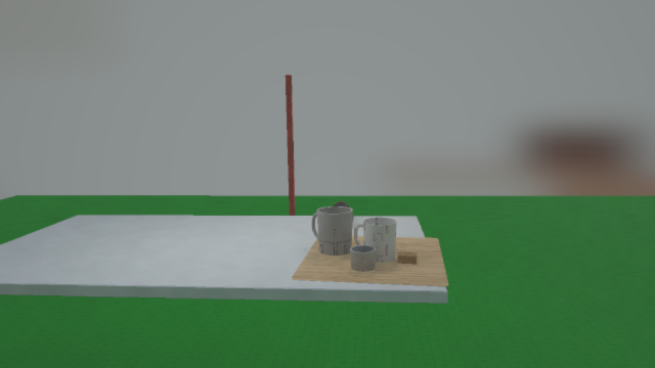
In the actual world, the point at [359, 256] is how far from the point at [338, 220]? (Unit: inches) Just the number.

5.7

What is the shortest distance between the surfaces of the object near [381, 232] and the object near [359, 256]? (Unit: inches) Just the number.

0.7

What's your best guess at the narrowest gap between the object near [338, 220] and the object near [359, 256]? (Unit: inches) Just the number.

3.1

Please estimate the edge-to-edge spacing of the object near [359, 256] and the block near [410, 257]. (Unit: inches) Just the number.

2.5

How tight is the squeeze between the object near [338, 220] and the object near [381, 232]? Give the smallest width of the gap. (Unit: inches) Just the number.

0.4

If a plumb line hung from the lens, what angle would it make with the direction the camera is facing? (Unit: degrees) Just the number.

81

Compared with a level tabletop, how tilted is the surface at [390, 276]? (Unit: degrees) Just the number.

0

